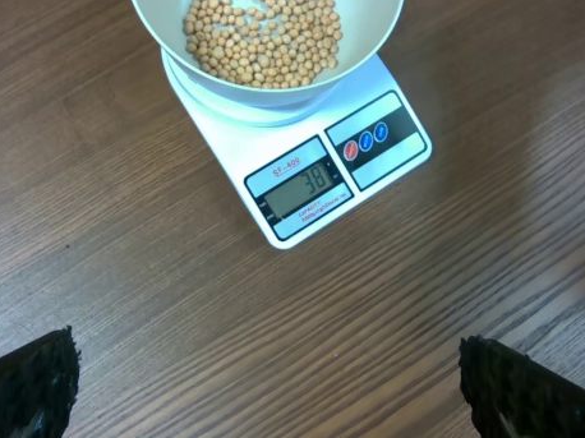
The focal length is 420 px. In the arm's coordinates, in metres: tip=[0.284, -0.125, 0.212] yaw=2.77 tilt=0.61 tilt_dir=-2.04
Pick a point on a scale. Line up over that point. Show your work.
Scale: at (311, 156)
Spot straight below the gripper: (257, 297)
Offset right in the image: about 0.038 m
Offset up in the image: about 0.105 m
Image right, in the arm's axes = (cos(yaw), sin(yaw)) = (cos(2.77), sin(2.77)) = (-0.932, 0.363)
Image up, in the arm's axes = (-sin(yaw), cos(yaw)) = (-0.363, -0.932)
Move = offset right * image right + offset up * image up = 0.038 * (-0.932, 0.363) + 0.105 * (-0.363, -0.932) = (-0.074, -0.084) m
New position = tip + move = (0.284, -0.125) + (-0.074, -0.084) = (0.210, -0.209) m
Distance to move = sqrt((-0.074)^2 + (-0.084)^2) = 0.112 m
Lined up before the move (within 0.02 m)? 0.112 >= 0.02, so no
